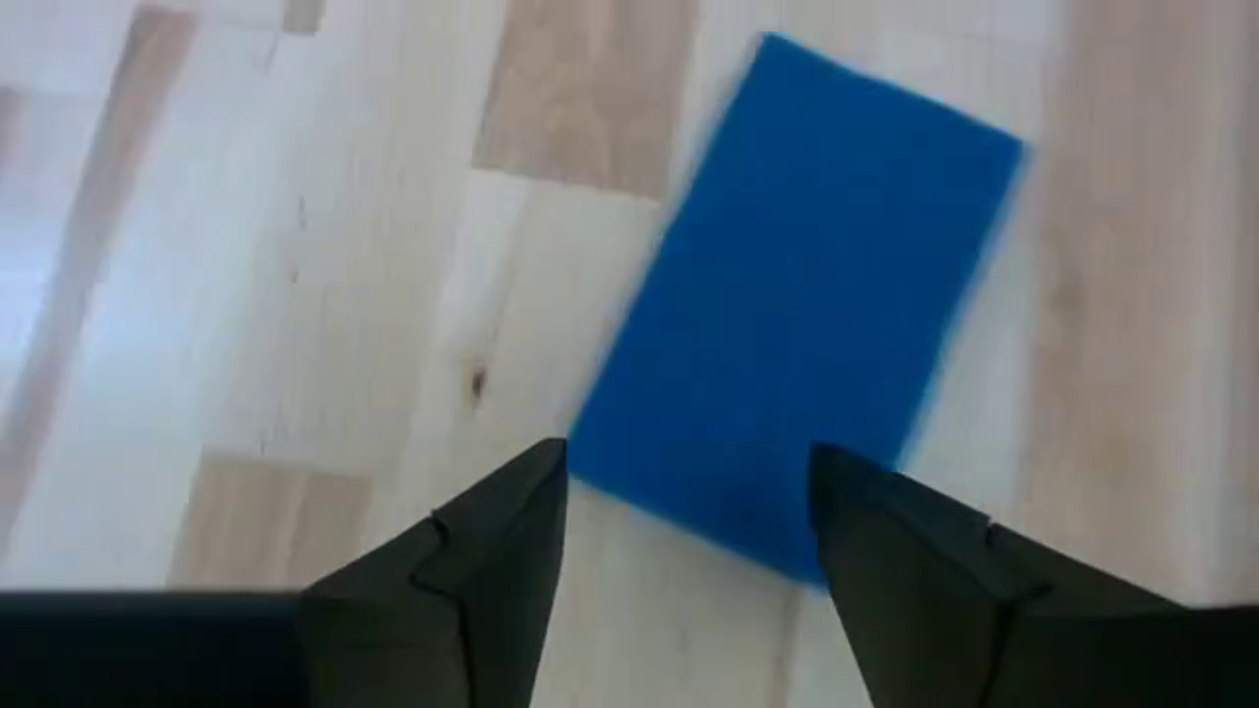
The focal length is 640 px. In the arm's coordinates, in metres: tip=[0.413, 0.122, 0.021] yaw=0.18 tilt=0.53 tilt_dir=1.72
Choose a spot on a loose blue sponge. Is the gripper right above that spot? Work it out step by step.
Loose blue sponge: pixel (795, 413)
Going straight down, the gripper lands at: (677, 466)
Gap right in the image ≈ 0.024 m
Gap up in the image ≈ 0.011 m
Image right, in the arm's axes = (cos(yaw), sin(yaw)) = (cos(0.18), sin(0.18)) = (0.984, 0.179)
Image up, in the arm's axes = (-sin(yaw), cos(yaw)) = (-0.179, 0.984)
Move = gap right × image right + gap up × image up = 0.024 × (0.984, 0.179) + 0.011 × (-0.179, 0.984) = (0.022, 0.015) m
Target = tip + move = (0.413, 0.122) + (0.022, 0.015) = (0.435, 0.137) m
Distance to move = √(0.022² + 0.015²) = 0.027 m
Lined up (within 0.02 m)? 0.027 ≥ 0.02, so no
